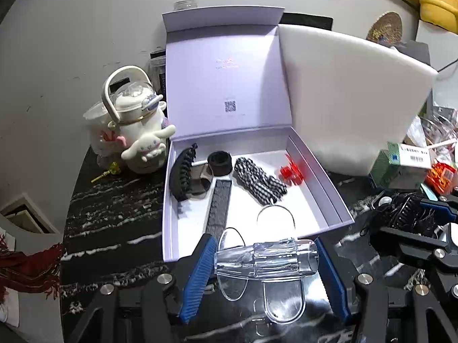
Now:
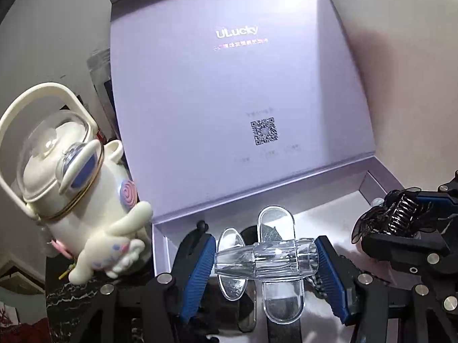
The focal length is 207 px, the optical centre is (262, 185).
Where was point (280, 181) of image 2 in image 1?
[234, 129]
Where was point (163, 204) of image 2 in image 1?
[179, 132]
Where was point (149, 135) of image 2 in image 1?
[180, 101]
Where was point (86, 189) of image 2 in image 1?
[150, 114]
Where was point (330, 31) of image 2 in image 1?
[273, 61]
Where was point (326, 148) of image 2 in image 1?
[260, 118]
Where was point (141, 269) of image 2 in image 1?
[154, 173]
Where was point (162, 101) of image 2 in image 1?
[188, 88]
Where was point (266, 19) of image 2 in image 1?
[240, 55]
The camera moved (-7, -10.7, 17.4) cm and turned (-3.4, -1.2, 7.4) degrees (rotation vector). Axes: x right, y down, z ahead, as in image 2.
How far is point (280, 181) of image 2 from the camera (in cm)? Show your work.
Match in image 1: (234, 129)
Lens distortion: small
Corrected for the turn = (234, 129) rotated by (3.4, 1.2, -7.4) degrees = (230, 120)
Disparity in y = 120 - 181 = -61 px
Pixels from centre = 120 - 185 = -65 px
Depth = (focal length * move down - pixels from centre * move ahead) / disparity = (207 * (-10.7) - (-65) * 17.4) / (-61) = (-2214.9 - (-1131)) / (-61) = -1083.9 / (-61) = 17.8 cm
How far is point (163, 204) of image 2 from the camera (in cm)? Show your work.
Match in image 1: (179, 132)
Lens distortion: too large to triangulate
Estimated depth: about 14.9 cm
